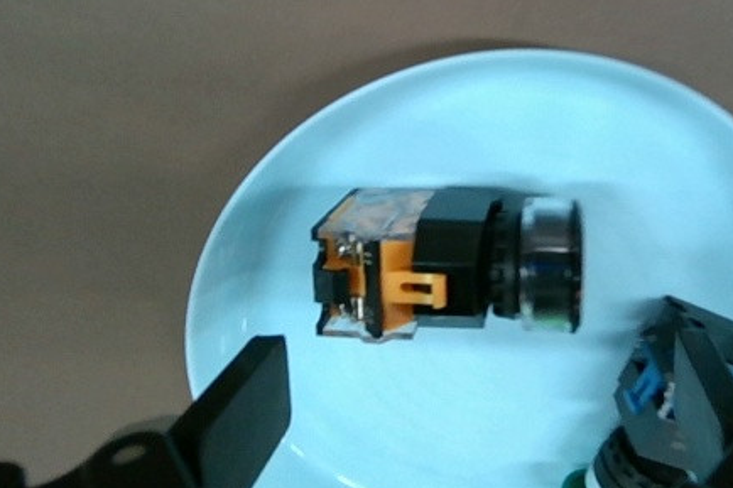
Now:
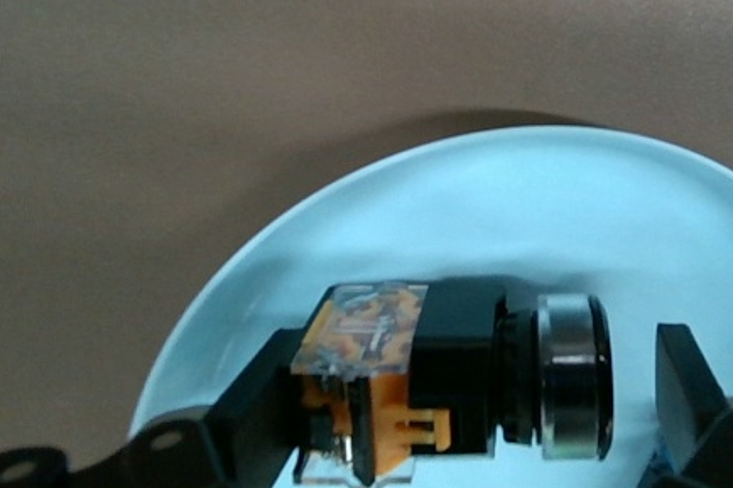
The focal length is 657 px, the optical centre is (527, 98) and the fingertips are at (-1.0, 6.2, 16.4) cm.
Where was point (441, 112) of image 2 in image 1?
[440, 39]
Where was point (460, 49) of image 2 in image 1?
out of view
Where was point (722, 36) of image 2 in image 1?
out of view
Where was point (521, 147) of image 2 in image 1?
[511, 70]
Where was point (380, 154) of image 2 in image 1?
[389, 75]
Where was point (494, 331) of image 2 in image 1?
[486, 219]
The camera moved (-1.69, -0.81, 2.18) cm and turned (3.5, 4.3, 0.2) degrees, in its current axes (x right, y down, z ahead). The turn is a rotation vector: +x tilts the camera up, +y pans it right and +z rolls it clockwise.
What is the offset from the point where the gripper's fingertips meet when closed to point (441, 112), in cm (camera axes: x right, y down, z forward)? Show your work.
Same point in image 1: (440, 39)
Lens distortion: small
With the camera's turn undone = (440, 39) rotated by (-3.5, -4.3, -0.2) degrees = (389, 79)
Disparity in x = 389 - 441 = -52 px
Pixels from centre = 389 - 527 = -138 px
Depth = (focal length * move right - pixels from centre * move ahead) / disparity = (657 * (-1.69) - (-138) * 2.18) / (-52) = (-1110.33 - (-300.84)) / (-52) = -809.49 / (-52) = 15.6 cm
Right of the camera = (x - centre x) * depth / focal length = (441 - 527) * 15.6 / 657 = -2.0 cm
Down from the camera = (y - centre y) * depth / focal length = (112 - 98) * 15.6 / 657 = 0.3 cm
Offset = (right, down, depth) - fingertips = (-2.0, 0.3, 15.6) - (-1.0, 6.2, 16.4) = (-1.0, -5.9, -0.8) cm
Would closing now pinch that exact spot? no
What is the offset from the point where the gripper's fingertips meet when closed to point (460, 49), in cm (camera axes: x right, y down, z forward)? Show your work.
Same point in image 1: out of view, so can't triangulate
Depth ~ 15.5 cm
Right of the camera = (x - centre x) * depth / focal length = (460 - 527) * 15.5 / 657 = -1.6 cm
Down from the camera = (y - centre y) * depth / focal length = (49 - 98) * 15.5 / 657 = -1.2 cm
Offset = (right, down, depth) - fingertips = (-1.6, -1.2, 15.5) - (-1.0, 6.2, 16.4) = (-0.6, -7.4, -0.9) cm
Would closing now pinch that exact spot? no
